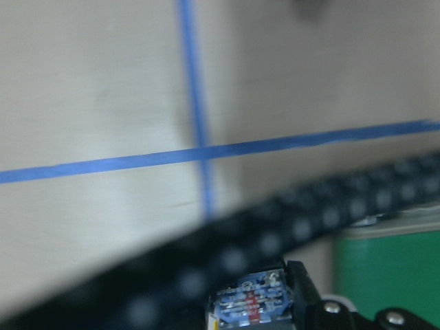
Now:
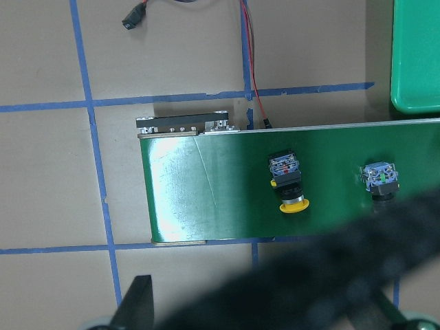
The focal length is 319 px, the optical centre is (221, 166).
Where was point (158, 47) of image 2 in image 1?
[304, 45]
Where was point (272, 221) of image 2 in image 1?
out of view
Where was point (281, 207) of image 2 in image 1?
out of view
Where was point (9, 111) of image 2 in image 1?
[21, 172]
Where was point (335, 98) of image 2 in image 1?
out of view
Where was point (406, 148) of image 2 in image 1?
out of view
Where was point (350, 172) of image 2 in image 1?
out of view
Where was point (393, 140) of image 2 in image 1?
out of view
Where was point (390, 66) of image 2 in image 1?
out of view
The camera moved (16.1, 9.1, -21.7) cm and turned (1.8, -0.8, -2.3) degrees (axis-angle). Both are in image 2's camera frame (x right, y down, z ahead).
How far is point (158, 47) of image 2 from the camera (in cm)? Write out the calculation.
Match in image 1: (304, 45)
Lens distortion: small
Corrected for the turn = (304, 45) rotated by (-1.8, 0.8, 2.3) degrees = (312, 59)
Parallax in x = 312 − 158 = 154 px
Pixels from centre = 312 − 221 = 91 px
Depth = (focal length × move right − pixels from centre × move ahead) / parallax = (319 × 16.1 − 91 × (-21.7)) / 154 = (5135.9 − (-1974.7)) / 154 = 7110.6 / 154 = 46.2 cm
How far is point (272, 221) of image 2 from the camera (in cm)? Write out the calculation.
Match in image 1: out of view, so can't triangulate
Estimated depth ≈ 44.4 cm
